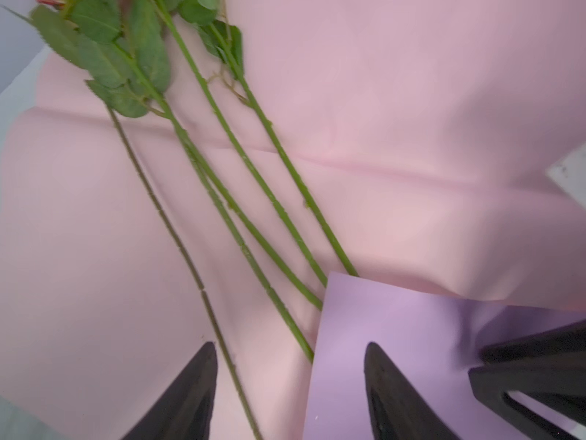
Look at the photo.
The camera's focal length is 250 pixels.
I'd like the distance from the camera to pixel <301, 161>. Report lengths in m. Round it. 0.20 metres
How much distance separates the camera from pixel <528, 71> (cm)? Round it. 17 centimetres
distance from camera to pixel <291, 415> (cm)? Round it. 18 centimetres
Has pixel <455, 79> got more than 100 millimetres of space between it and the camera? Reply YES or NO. YES
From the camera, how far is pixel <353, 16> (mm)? 204 millimetres
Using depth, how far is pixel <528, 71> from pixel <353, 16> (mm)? 134 millimetres
